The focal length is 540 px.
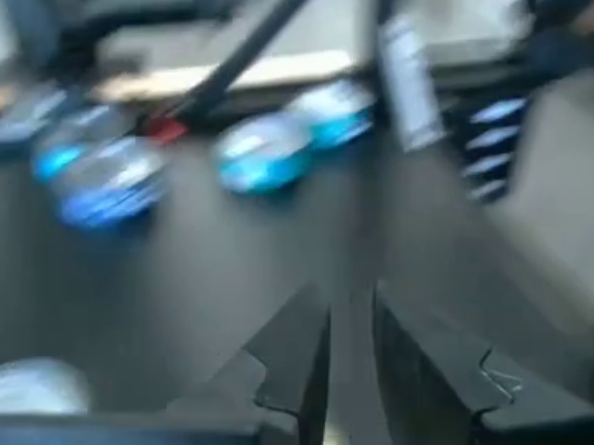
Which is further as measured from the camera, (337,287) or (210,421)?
(337,287)

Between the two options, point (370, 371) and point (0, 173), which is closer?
point (370, 371)

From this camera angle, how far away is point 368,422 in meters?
0.318

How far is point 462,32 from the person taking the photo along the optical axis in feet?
10.859

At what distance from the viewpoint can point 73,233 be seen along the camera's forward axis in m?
0.466

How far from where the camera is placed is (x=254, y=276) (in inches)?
16.60

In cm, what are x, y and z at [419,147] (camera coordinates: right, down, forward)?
(13.5, -8.2, 58.2)

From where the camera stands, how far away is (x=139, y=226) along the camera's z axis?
474 millimetres

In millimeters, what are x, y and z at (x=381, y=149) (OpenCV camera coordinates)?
(93, -80, 579)

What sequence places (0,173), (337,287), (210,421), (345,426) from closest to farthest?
(210,421) → (345,426) → (337,287) → (0,173)

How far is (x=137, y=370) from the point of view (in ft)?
1.151

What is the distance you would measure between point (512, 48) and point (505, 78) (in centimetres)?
7.4

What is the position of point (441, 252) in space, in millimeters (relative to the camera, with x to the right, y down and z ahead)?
(119, 25, 441)

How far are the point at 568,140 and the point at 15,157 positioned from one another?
2.355 m

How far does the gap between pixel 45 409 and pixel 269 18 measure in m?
0.445

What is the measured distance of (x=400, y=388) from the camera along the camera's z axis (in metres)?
0.085

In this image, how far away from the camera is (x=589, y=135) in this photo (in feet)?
7.808

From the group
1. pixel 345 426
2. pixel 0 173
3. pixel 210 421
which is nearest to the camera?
pixel 210 421

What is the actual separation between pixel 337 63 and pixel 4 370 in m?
0.555

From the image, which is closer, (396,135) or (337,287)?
(337,287)

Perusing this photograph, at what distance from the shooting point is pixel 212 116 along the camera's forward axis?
24.46 inches

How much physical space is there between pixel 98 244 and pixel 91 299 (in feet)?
0.212

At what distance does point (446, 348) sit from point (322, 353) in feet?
0.058
